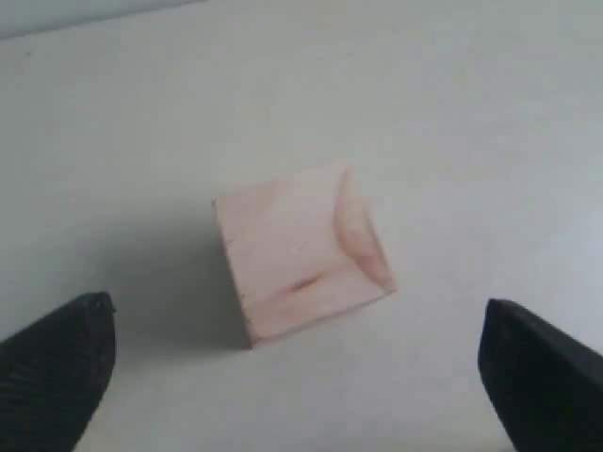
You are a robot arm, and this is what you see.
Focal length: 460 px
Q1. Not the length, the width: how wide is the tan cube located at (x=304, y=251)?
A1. Maybe 6.1cm.

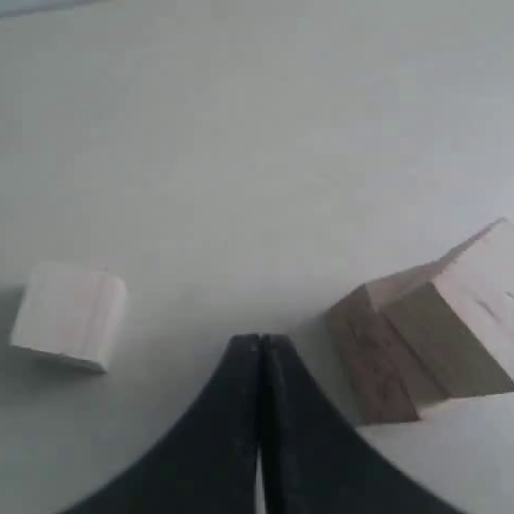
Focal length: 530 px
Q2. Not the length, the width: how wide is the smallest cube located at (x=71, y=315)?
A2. Maybe 5.8cm.

